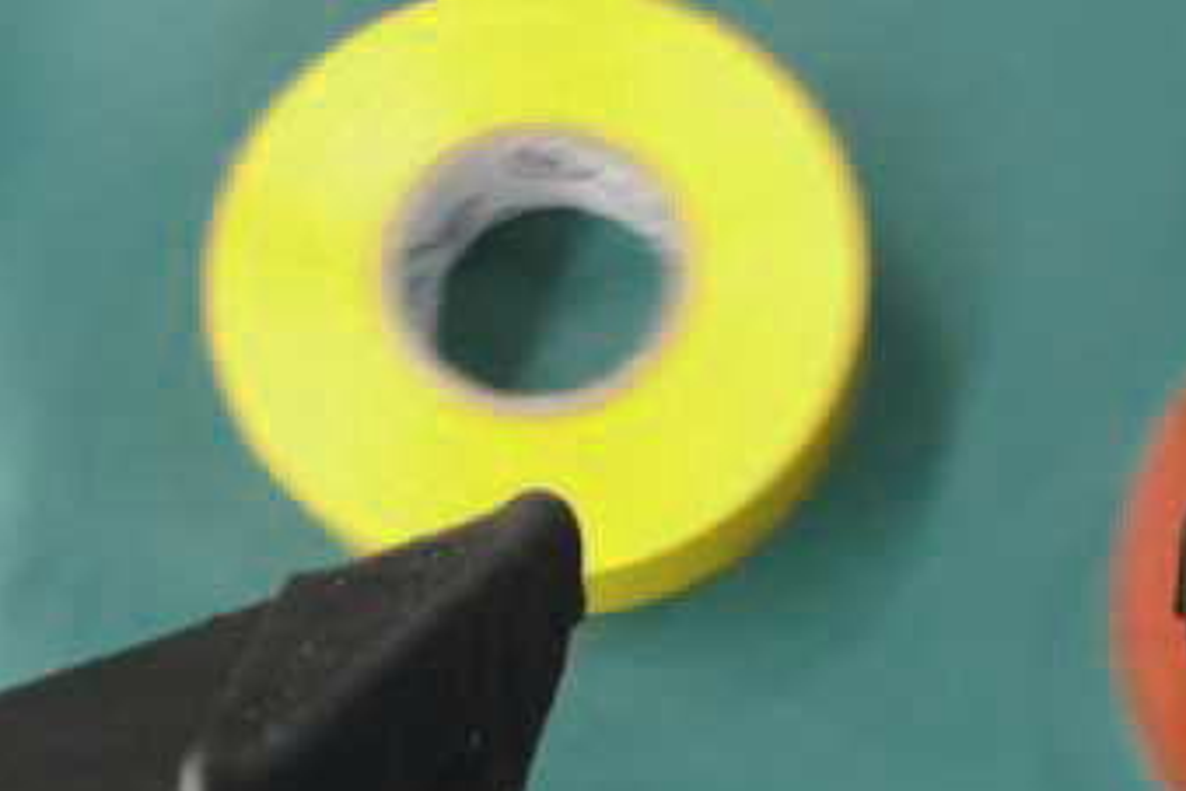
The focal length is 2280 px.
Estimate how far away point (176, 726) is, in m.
0.102
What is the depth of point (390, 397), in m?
0.253
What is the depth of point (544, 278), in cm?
27.8
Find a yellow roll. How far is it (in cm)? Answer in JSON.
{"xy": [495, 103], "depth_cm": 26.7}
